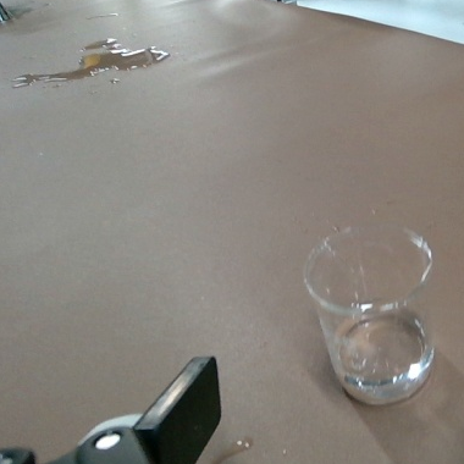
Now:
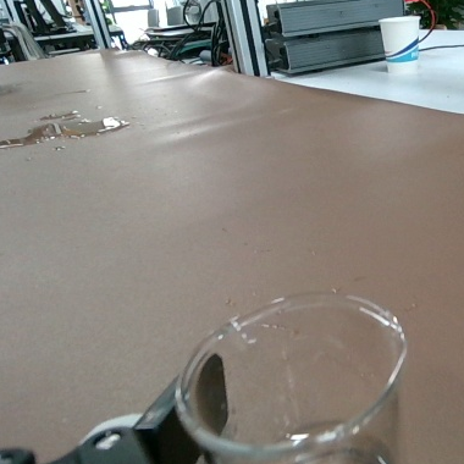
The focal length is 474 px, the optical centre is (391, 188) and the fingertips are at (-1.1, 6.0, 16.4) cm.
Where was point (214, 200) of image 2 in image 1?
[265, 134]
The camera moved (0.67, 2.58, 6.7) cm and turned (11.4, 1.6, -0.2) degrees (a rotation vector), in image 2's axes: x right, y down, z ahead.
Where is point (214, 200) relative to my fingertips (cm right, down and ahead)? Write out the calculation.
In image 1: (265, 134)
Lens distortion: small
Without the rotation = (265, 134) rotated by (-11.4, -1.6, 0.2) degrees = (251, 228)
Disparity in x = 251 − 214 = 37 px
Pixels from centre = 251 − 391 = -140 px
Depth = (focal length × move right − pixels from centre × move ahead) ÷ disparity = (474 × 0.67 − (-140) × 6.7) ÷ 37 = (317.58 − (-938)) ÷ 37 = 1255.58 ÷ 37 = 33.9 cm
Right of the camera = (x − centre x) × depth ÷ focal length = (214 − 391) × 33.9 ÷ 474 = -12.7 cm
Down from the camera = (y − centre y) × depth ÷ focal length = (200 − 188) × 33.9 ÷ 474 = 0.9 cm
From the fingertips = (right, down, depth) − fingertips = (-12.7, 0.9, 33.9) − (-1.1, 6.0, 16.4) = (-11.6, -5.1, 17.5) cm
Would the fingertips close on that exact spot? no
